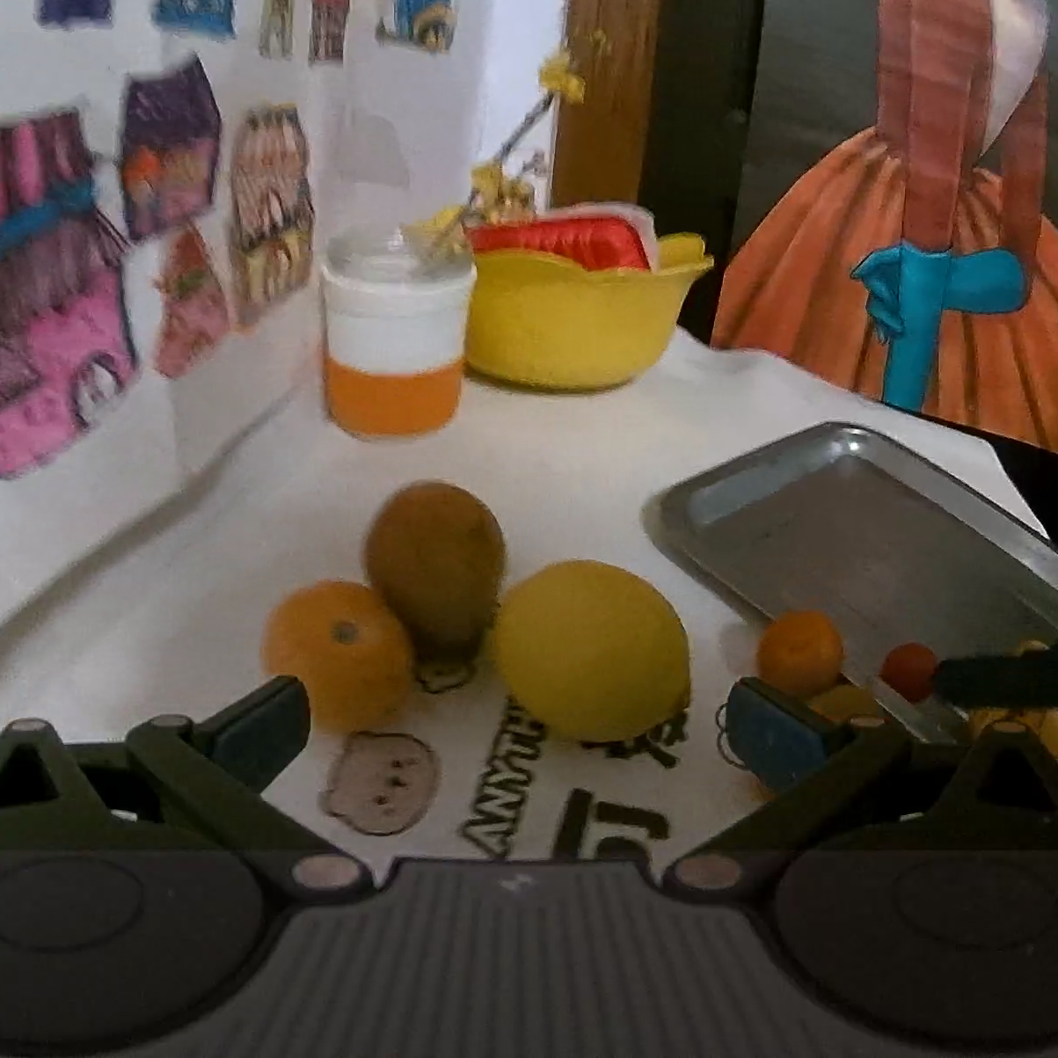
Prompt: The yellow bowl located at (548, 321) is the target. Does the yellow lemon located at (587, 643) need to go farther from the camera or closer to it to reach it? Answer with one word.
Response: farther

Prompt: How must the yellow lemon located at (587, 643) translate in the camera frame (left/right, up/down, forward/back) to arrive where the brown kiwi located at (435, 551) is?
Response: left by 4.7 centimetres, up by 2.5 centimetres, forward by 2.8 centimetres

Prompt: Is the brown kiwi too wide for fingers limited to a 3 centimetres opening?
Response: yep

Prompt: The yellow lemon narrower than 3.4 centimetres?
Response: nope

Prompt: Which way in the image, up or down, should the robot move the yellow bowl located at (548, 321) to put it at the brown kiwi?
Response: down

